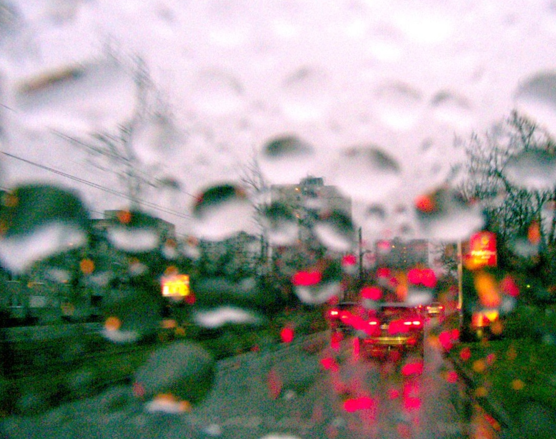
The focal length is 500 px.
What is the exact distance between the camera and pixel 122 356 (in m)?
14.7

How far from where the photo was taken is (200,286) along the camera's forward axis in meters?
69.4

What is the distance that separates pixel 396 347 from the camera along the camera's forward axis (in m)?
12.5

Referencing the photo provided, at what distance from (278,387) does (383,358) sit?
4.40 meters

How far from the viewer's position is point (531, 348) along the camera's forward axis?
477 inches

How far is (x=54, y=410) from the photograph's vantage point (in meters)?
7.98

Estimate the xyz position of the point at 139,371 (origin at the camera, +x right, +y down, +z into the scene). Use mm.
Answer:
(-2939, 3282, 11014)

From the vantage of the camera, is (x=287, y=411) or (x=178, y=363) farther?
(x=178, y=363)

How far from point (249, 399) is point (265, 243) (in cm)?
1525

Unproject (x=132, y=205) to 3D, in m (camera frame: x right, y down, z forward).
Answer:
(-3.58, -0.27, 13.75)

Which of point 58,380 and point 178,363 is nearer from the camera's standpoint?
point 58,380

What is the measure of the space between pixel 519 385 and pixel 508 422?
1897mm

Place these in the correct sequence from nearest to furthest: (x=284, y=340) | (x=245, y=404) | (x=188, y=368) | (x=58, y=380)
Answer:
1. (x=245, y=404)
2. (x=58, y=380)
3. (x=188, y=368)
4. (x=284, y=340)

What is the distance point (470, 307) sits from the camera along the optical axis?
55.6 feet

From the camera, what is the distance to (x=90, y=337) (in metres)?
25.3

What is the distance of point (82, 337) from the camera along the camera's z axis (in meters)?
25.2

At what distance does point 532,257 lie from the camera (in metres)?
20.1

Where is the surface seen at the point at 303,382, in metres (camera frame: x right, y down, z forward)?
(0.52, 3.20, 9.60)

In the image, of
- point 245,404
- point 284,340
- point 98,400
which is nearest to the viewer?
point 245,404

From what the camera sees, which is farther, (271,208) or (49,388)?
(271,208)

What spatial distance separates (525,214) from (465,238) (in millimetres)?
4343

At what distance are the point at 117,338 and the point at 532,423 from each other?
22.8m

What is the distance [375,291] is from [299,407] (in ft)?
20.5
